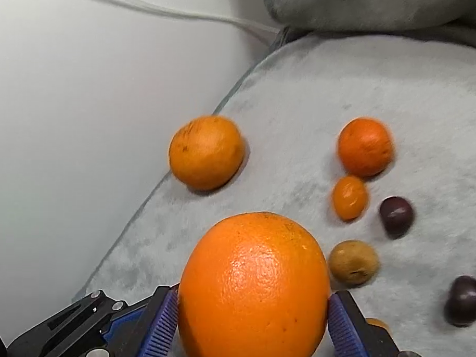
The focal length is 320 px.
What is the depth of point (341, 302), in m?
0.105
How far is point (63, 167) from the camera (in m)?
0.291
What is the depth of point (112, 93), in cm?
29.4
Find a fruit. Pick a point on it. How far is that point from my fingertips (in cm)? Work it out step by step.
Where the fingertips would meet: pixel (252, 302), depth ≈ 12.9 cm
Fruit: pixel (254, 290), depth ≈ 10.3 cm
Forward = object depth - fingertip depth = 10.3 - 12.9 = -2.6 cm
Right of the fingertips ≈ 0.0 cm
Down from the fingertips ≈ -1.1 cm
Total distance = √(forward² + right² + down²) = √((-2.6)² + 0.0² + (-1.1)²) = 2.8 cm
